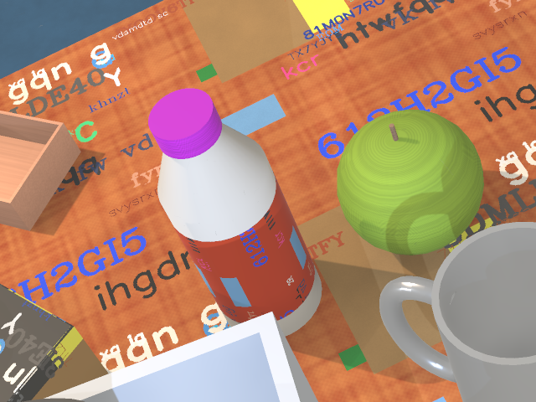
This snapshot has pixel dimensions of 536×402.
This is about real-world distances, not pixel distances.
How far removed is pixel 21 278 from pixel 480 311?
0.290 m

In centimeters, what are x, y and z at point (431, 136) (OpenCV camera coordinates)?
(7.9, -3.1, 62.4)

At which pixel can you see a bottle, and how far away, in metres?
(232, 214), 0.581 metres

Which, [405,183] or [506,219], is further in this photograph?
[506,219]

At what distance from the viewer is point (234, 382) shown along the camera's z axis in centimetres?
53.4

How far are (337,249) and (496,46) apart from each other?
0.519 ft

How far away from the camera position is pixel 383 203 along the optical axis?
2.032ft

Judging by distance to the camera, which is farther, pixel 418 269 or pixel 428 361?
pixel 418 269

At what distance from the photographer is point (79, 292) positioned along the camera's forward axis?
713 mm

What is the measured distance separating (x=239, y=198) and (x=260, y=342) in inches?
3.33

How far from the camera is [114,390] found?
20.41 inches

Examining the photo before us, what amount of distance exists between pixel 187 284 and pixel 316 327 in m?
0.082

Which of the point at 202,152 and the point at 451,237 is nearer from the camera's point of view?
the point at 202,152

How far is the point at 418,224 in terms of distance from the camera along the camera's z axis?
62.0cm

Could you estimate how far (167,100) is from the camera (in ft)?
1.879

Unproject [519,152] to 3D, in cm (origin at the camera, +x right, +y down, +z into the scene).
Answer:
(13.4, -2.6, 68.6)

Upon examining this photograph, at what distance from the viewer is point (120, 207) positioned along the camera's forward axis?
2.440 feet

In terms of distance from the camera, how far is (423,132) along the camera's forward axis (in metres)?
0.625
